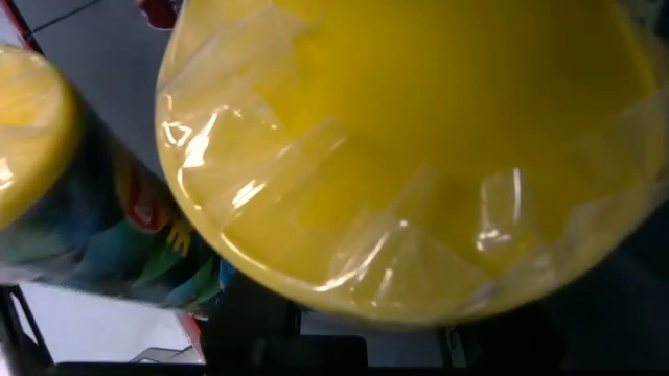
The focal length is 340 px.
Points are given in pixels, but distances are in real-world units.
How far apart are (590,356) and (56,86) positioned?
335 mm

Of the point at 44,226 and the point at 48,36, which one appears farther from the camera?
the point at 48,36

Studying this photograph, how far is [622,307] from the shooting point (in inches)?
10.23

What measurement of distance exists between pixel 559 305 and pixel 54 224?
31.0 cm

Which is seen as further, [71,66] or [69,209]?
[71,66]

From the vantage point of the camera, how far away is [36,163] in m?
0.085

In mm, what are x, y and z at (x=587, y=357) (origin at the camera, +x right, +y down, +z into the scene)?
(181, 121, 246)

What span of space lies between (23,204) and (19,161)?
0.035ft

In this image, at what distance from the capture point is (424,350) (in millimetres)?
243

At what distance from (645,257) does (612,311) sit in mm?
53

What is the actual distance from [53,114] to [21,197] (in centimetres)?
2.4

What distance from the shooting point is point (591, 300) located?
0.864ft

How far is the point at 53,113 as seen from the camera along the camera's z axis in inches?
3.60

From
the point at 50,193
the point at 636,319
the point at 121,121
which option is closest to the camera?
the point at 50,193

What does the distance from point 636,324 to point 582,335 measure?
0.040 metres

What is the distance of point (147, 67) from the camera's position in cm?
39.7

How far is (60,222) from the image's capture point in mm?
99

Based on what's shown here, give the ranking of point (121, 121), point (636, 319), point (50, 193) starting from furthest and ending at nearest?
point (121, 121)
point (636, 319)
point (50, 193)

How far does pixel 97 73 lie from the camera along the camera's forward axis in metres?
0.395

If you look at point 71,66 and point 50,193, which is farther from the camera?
point 71,66

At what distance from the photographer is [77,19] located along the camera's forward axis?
0.443 metres

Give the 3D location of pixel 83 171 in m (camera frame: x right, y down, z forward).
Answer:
(-0.072, -0.005, 0.099)

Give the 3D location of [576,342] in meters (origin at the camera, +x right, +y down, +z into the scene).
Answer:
(0.176, 0.112, 0.251)
